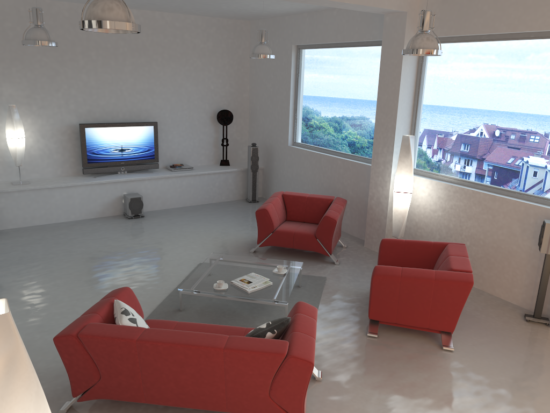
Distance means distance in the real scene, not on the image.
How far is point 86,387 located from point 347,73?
5.94 metres

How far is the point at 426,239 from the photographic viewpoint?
21.3 feet

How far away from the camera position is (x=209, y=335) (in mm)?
3260

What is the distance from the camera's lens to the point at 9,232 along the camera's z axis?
24.2 ft

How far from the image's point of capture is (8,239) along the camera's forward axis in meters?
7.06

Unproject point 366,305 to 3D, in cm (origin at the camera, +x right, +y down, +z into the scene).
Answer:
(103, 112, 537)

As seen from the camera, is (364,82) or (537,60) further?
(364,82)

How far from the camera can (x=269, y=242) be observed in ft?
22.0

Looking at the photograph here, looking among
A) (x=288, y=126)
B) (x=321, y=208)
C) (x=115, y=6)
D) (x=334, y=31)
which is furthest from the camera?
(x=288, y=126)

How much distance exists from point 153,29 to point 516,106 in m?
6.22

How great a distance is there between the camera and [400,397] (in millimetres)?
3835

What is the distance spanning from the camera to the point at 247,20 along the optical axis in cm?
951

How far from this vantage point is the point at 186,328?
399 cm

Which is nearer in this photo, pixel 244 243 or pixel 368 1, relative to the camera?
pixel 368 1

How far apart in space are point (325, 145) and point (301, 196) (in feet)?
4.86

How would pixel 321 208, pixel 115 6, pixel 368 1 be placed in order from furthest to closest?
pixel 321 208, pixel 368 1, pixel 115 6

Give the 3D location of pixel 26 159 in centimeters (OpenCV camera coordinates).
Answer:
(-415, -78, 795)

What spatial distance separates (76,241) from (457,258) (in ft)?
17.4

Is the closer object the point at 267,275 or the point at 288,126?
the point at 267,275

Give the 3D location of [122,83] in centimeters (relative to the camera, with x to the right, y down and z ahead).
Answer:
(-273, -219, 850)

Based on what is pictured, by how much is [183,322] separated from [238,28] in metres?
7.04

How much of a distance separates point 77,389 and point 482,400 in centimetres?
313

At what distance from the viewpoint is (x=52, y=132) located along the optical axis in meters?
8.07
